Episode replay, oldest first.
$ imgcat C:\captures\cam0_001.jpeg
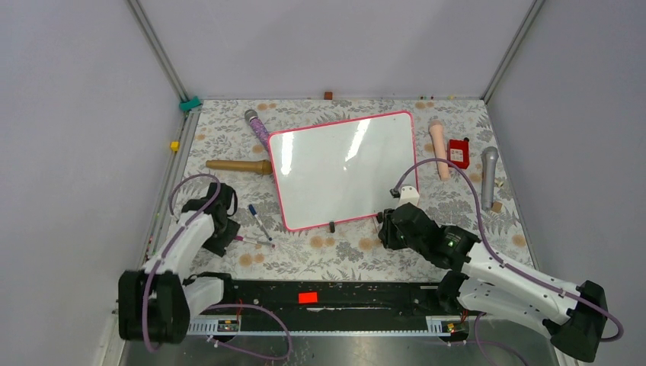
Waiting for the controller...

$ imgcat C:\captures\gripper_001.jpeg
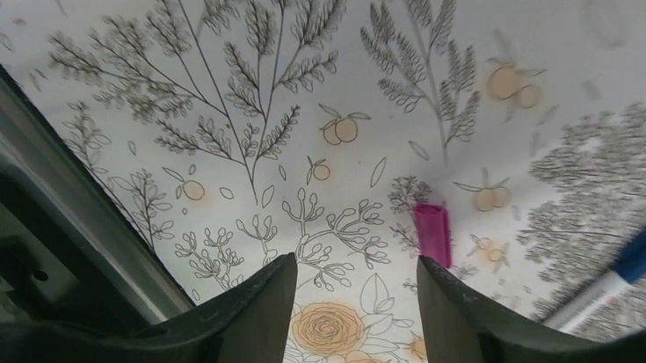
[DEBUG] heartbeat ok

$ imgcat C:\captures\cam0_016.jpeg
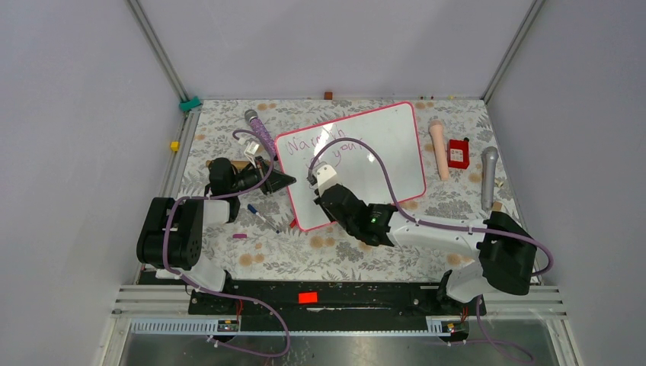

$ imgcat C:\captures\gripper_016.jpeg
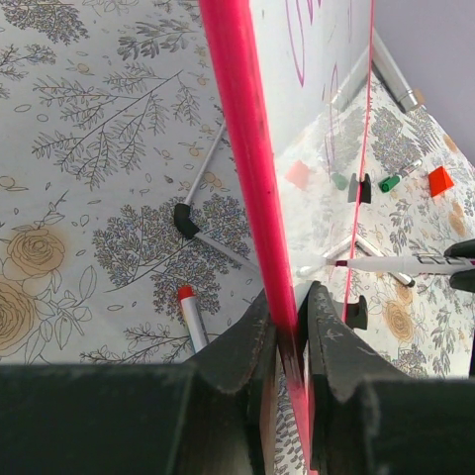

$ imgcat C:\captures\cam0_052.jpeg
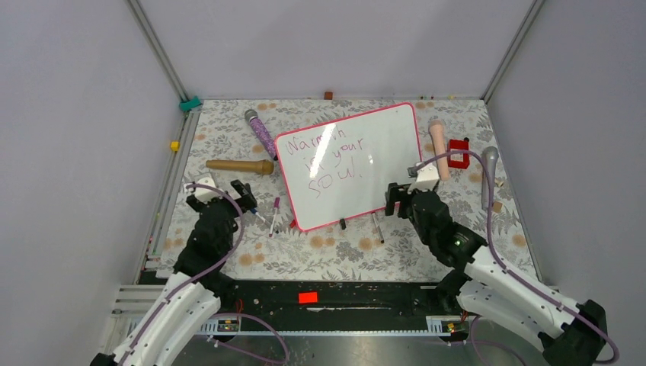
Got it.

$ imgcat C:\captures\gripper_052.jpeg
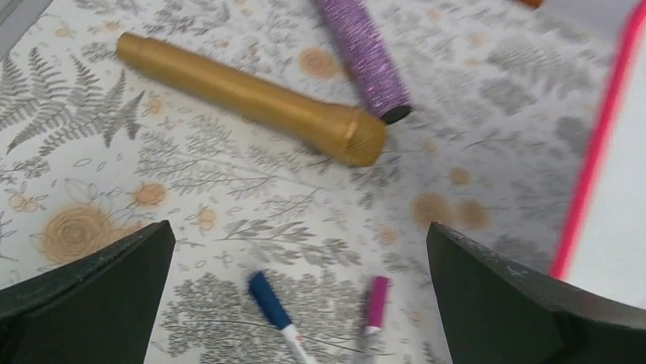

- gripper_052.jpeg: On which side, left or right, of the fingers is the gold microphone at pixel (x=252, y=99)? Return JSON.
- {"answer": "left"}
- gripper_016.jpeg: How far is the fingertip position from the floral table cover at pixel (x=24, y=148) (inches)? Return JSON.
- {"answer_in": 7.9}
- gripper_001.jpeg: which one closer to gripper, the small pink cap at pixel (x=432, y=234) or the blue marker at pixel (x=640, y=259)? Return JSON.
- {"answer": "small pink cap"}
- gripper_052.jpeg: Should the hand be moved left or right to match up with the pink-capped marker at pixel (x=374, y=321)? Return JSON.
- {"answer": "right"}
